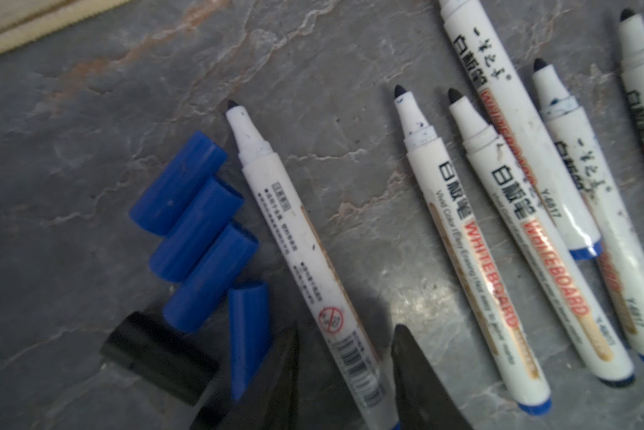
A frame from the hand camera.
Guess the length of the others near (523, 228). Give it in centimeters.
12.5 centimeters, roughly.

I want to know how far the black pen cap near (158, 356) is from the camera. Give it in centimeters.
That's 8.5 centimeters.

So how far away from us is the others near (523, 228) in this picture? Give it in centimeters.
About 9.9 centimeters.

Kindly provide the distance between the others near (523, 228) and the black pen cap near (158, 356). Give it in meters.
Around 0.136 meters.

